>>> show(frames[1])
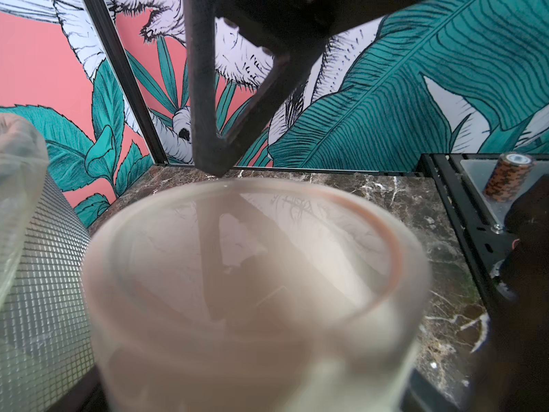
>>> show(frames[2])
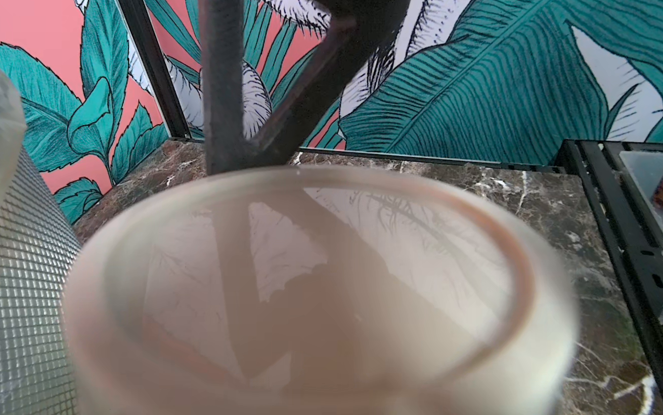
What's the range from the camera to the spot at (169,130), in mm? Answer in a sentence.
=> It's 732 mm away.
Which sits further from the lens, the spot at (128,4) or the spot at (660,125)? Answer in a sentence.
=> The spot at (128,4) is the farther one.
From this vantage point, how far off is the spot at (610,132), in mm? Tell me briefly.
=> Roughly 521 mm.
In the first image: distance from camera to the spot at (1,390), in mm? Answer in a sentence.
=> I'd say 110 mm.
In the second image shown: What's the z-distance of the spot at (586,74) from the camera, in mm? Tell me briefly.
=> Estimated at 482 mm.
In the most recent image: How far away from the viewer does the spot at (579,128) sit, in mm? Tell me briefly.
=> Close to 529 mm.
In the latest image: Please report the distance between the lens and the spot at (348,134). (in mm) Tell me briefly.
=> 644 mm from the camera.
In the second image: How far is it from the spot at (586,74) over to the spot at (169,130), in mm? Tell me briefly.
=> Around 753 mm, point to point.
